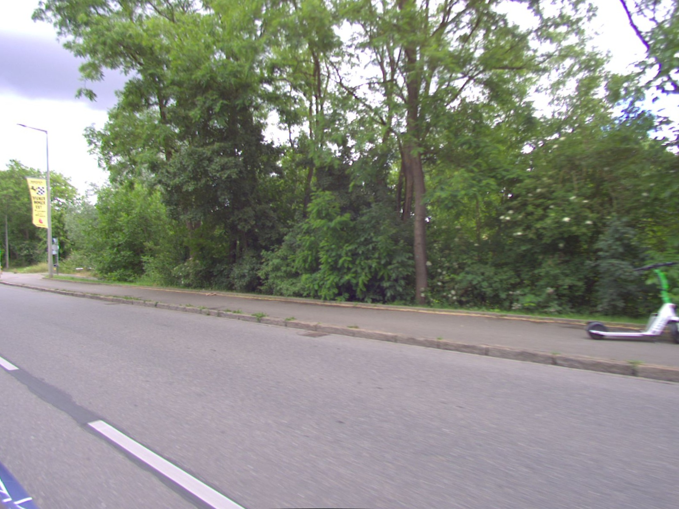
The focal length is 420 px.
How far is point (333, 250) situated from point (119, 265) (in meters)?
17.7

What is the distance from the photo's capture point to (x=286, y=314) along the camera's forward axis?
10.4 meters

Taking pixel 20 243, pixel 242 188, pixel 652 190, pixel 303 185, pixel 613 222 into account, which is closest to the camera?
pixel 613 222

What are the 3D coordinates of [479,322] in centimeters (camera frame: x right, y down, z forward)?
(273, 130, 840)

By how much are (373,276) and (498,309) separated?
3.25 meters

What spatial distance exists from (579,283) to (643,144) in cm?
298

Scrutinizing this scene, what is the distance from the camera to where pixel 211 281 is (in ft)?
62.5

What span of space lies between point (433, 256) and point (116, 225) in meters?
20.1

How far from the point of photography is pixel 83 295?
60.6 feet

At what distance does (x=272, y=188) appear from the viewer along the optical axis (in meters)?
17.2

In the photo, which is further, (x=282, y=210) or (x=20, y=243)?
(x=20, y=243)

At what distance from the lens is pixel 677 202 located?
801 centimetres

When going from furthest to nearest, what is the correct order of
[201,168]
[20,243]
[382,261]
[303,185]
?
[20,243]
[303,185]
[201,168]
[382,261]

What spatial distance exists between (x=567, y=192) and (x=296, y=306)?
7.10 metres

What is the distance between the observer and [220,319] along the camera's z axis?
10.9 m

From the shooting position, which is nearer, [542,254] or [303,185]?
[542,254]

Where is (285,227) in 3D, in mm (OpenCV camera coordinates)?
(-1998, -977, 15646)

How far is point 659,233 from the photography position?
30.1 ft

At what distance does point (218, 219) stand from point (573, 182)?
12.1 m

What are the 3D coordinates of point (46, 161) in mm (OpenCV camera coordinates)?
(-22448, -6902, 31563)

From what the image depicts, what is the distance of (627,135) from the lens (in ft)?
28.8

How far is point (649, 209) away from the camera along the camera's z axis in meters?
8.50
